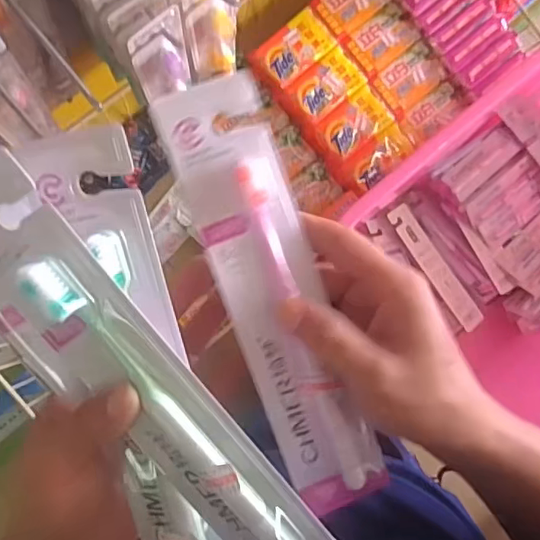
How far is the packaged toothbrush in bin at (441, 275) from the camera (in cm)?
93.1
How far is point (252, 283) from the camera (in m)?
0.282
